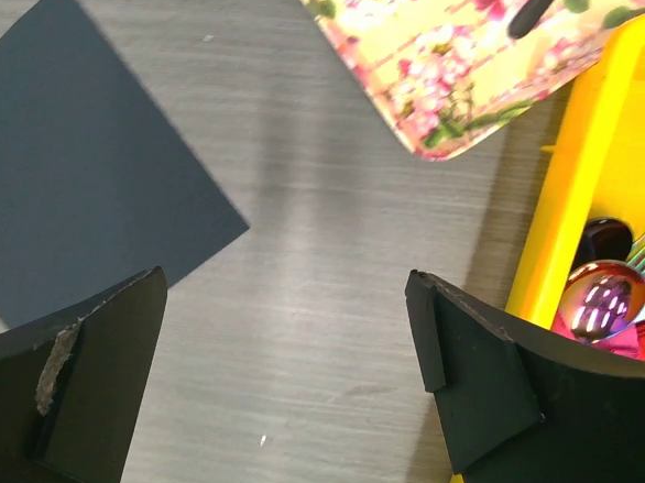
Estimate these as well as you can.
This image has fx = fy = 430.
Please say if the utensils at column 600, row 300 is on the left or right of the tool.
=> right
